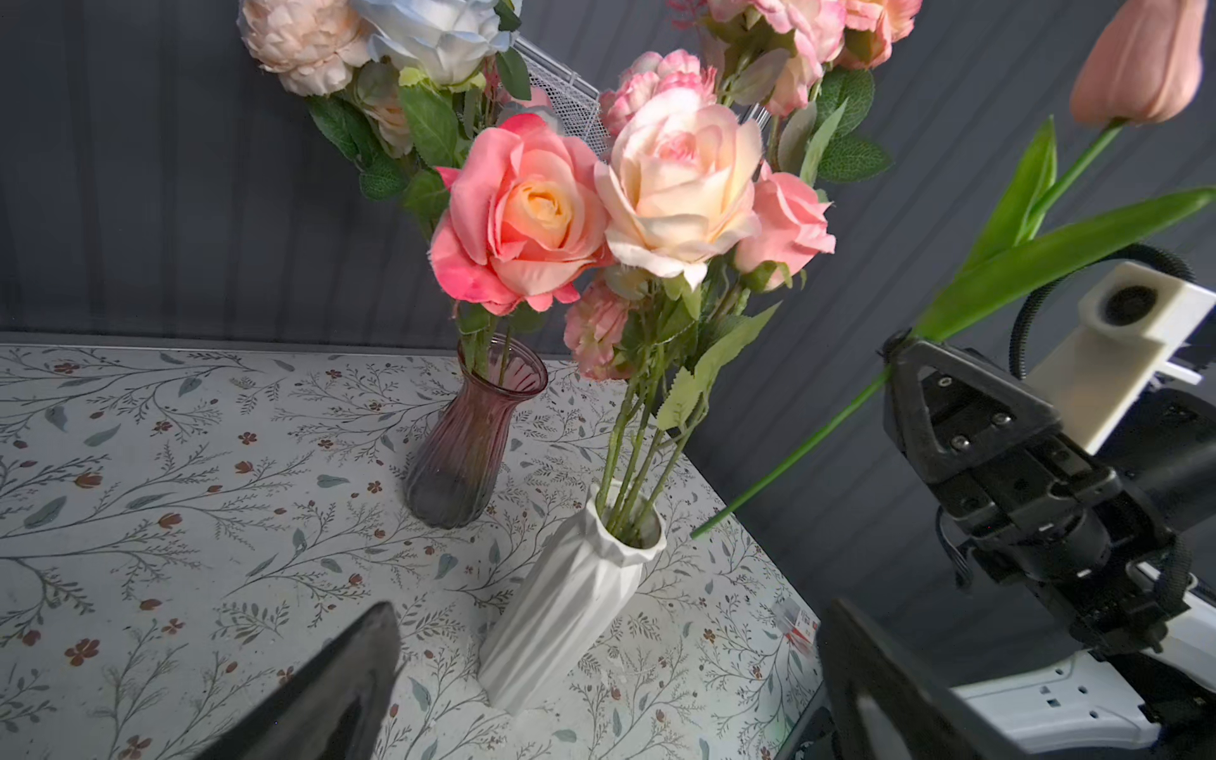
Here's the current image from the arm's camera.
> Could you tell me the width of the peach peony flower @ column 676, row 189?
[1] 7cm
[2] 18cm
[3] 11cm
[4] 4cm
[1]
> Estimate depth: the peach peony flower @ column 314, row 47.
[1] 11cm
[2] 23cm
[2]
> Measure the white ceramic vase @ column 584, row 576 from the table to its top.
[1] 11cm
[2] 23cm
[2]
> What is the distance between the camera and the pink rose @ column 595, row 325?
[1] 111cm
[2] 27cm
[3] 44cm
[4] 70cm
[2]
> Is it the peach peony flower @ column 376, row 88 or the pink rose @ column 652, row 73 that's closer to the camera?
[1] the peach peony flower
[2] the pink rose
[2]
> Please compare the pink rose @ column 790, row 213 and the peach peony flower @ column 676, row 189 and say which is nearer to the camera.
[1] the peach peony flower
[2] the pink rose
[1]
